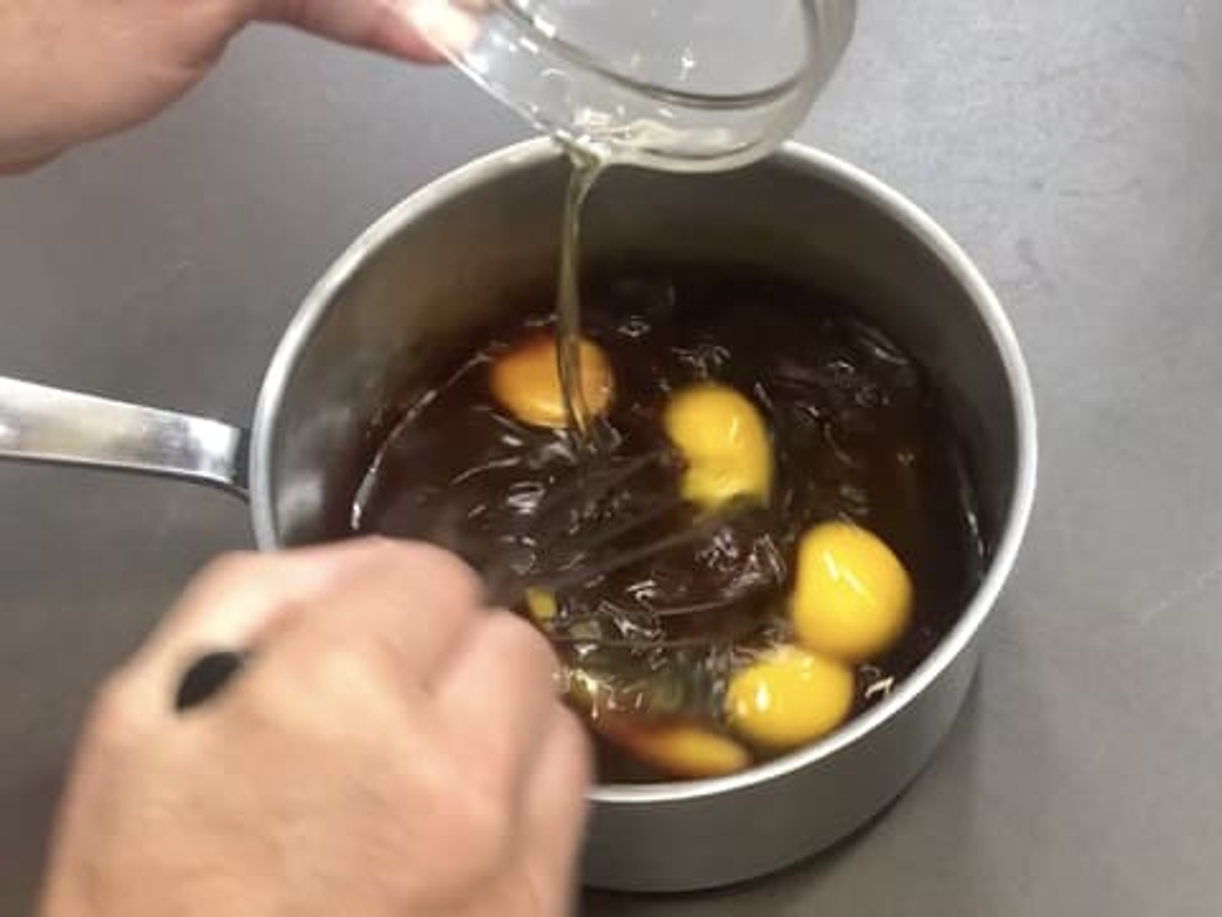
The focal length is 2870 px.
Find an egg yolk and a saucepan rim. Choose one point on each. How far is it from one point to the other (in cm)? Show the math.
Egg yolk: pixel (678, 747), depth ≈ 74.1 cm
Saucepan rim: pixel (823, 169), depth ≈ 75.3 cm
Offset in the image plane ≈ 15.5 cm
Depth offset = 75.3 − 74.1 = 1.2 cm
Distance = √(offset in the image plane² + depth offset²) = √(15.5² + 1.2²) = 15.5 cm
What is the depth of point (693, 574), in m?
0.772
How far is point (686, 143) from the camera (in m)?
0.716
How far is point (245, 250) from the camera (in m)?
0.853
